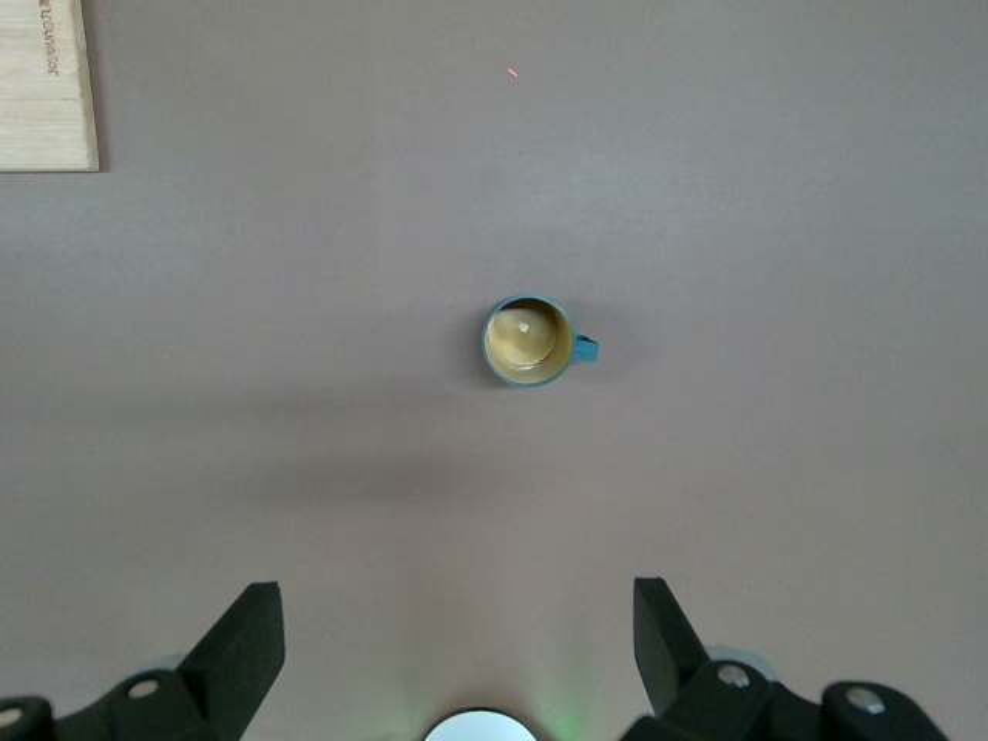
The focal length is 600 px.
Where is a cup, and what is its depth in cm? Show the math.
Pixel: (533, 343)
Opposite edges: (486, 361), (569, 319)
Size in the image = √((569 − 486)² + (361 − 319)²) = 93 px
True size ≈ 9.2 cm
Distance = focal length × true size ÷ size in the image = 600 × 9.2 ÷ 93 = 59.4 cm
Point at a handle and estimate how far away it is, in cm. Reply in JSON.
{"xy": [584, 348], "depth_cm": 57.8}
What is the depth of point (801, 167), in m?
0.588
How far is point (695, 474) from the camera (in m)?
0.642
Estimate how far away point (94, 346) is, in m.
0.620
